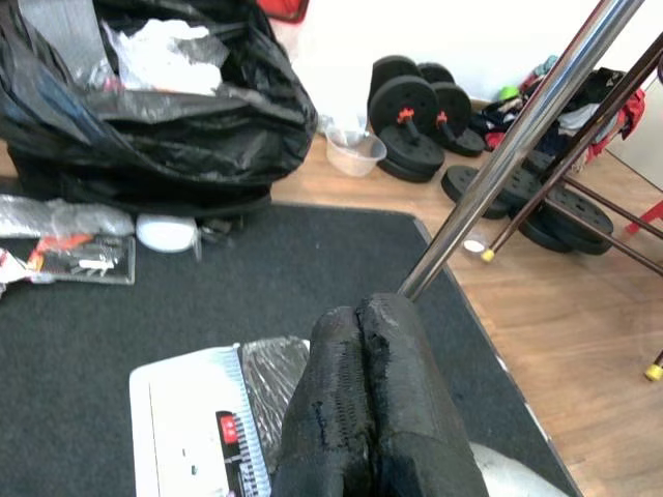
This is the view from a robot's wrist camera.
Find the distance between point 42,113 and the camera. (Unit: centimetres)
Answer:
51.0 centimetres
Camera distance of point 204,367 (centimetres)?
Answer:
55.3 centimetres
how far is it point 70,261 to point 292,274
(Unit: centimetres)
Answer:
34.0 centimetres
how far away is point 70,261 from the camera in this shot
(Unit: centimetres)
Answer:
59.9 centimetres
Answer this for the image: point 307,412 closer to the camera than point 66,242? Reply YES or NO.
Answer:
YES
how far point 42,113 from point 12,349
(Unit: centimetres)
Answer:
28.9 centimetres
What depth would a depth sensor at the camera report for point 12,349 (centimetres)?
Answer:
50.4 centimetres
